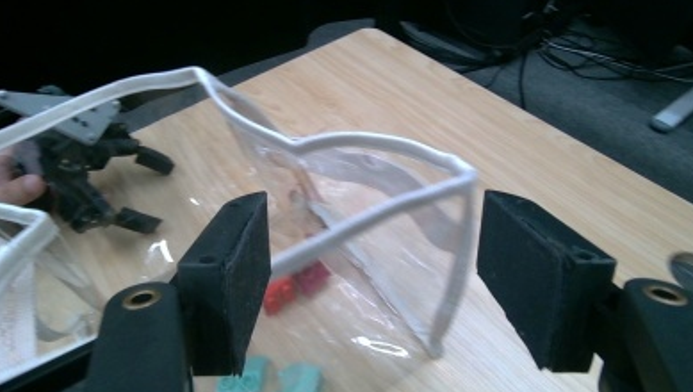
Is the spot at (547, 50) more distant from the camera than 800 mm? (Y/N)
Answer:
Y
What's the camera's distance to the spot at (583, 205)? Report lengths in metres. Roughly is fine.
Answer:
0.42 m
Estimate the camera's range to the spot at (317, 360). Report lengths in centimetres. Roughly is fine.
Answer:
32 cm
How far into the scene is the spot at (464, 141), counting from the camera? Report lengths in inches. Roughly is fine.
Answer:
19 in
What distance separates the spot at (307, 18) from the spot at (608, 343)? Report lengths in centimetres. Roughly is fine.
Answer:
167 cm
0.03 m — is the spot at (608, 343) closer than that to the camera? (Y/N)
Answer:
N
